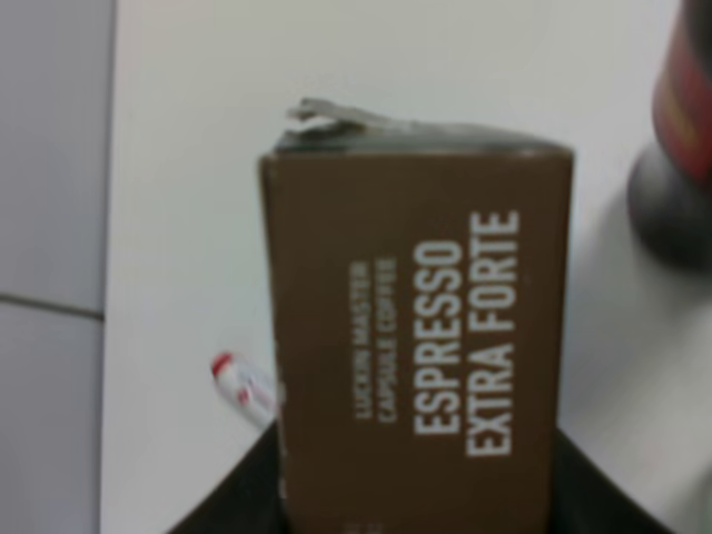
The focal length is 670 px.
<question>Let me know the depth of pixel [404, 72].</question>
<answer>About 32.8 cm</answer>
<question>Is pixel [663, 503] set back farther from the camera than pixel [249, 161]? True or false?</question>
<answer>False</answer>
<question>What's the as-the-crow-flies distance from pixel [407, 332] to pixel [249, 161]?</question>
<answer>About 27.8 cm</answer>
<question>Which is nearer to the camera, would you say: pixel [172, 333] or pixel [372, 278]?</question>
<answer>Pixel [372, 278]</answer>
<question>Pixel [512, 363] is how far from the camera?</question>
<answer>About 7.6 cm</answer>
